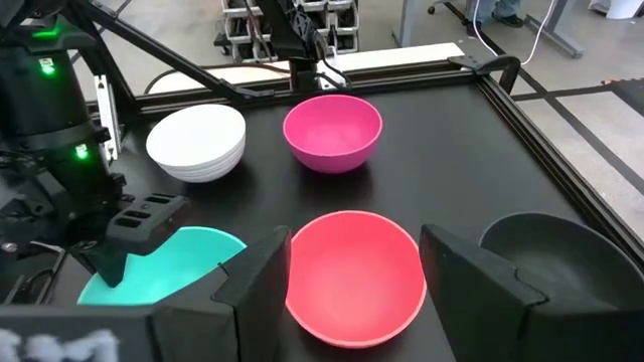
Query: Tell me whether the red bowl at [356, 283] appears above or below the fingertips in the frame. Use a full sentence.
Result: In the frame, the red bowl at [356, 283] is below the fingertips.
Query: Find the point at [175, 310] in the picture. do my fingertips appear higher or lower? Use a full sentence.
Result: The fingertips are higher in the picture.
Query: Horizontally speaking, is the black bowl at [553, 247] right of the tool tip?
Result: yes
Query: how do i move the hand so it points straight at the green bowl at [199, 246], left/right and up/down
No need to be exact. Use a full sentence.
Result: The alignment correction needed for the green bowl at [199, 246] in the gripper's own frame is 137 millimeters left and 122 millimeters down.
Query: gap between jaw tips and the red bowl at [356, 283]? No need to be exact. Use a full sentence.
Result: The gap between the jaw tips and the red bowl at [356, 283] is about 281 millimeters.
